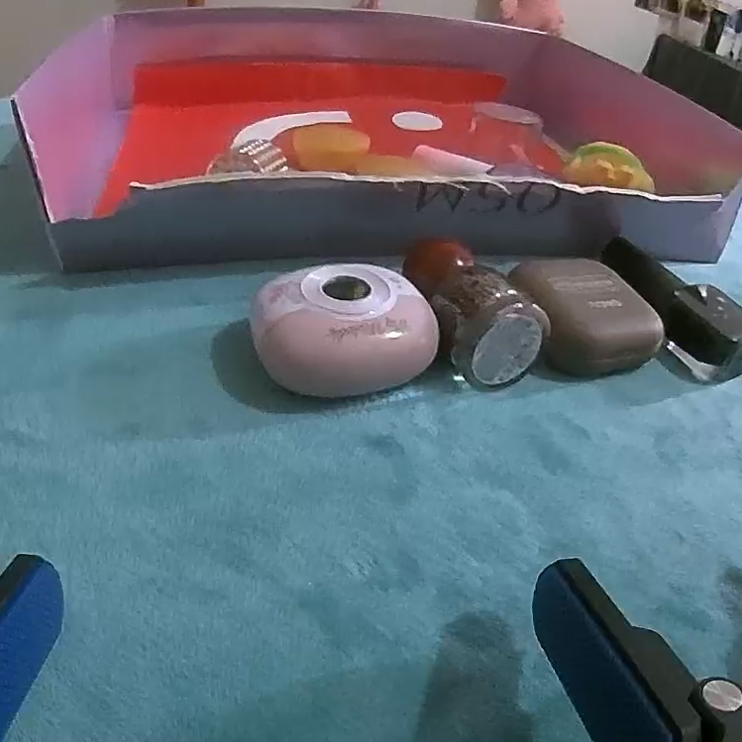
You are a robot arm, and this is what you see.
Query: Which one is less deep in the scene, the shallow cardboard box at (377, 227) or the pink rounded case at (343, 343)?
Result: The pink rounded case, I think.
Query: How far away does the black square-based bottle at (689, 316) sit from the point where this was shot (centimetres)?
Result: 18.3 centimetres.
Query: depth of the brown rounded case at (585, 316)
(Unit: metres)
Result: Maybe 0.174 metres.
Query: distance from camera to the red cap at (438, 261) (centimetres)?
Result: I'd say 18.5 centimetres.
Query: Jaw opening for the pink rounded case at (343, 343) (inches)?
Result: Roughly 1.9 inches.
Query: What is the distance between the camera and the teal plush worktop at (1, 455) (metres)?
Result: Roughly 0.147 metres from the viewpoint.
